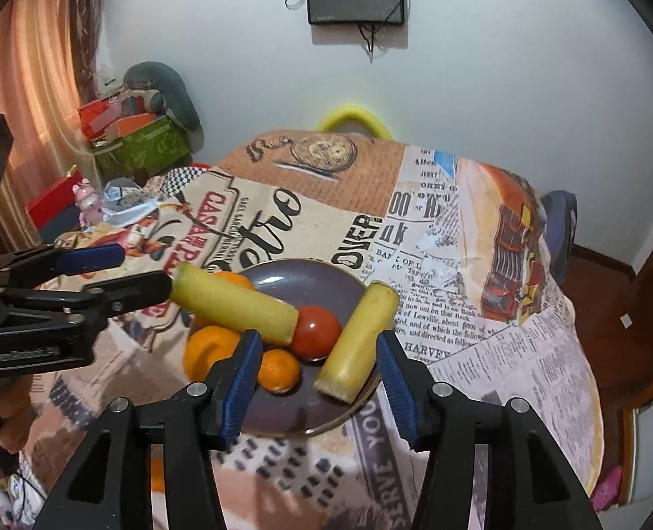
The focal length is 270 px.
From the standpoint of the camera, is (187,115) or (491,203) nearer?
(491,203)

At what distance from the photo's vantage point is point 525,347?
232mm

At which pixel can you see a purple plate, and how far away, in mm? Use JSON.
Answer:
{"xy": [321, 283], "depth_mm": 295}

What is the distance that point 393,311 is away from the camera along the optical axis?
22.8 cm

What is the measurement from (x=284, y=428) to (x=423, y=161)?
493mm

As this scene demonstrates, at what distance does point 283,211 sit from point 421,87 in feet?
3.219

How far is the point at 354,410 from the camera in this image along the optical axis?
0.209 metres

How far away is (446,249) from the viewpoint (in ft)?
1.142

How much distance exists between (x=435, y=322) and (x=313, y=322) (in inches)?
5.32

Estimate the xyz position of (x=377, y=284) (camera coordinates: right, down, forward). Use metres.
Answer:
(0.045, 0.017, 0.241)

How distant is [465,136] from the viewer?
1.030 metres

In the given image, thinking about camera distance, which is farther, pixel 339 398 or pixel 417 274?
pixel 417 274

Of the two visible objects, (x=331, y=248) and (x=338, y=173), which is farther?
(x=338, y=173)

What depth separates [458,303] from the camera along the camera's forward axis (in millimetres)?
288

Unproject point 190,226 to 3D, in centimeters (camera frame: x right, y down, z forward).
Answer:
(-21.4, -6.2, 39.1)

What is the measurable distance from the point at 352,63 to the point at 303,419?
1264 millimetres

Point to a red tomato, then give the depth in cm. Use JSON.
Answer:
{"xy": [316, 336], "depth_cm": 21.9}

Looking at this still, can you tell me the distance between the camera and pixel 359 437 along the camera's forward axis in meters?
0.193

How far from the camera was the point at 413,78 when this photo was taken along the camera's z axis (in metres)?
0.926
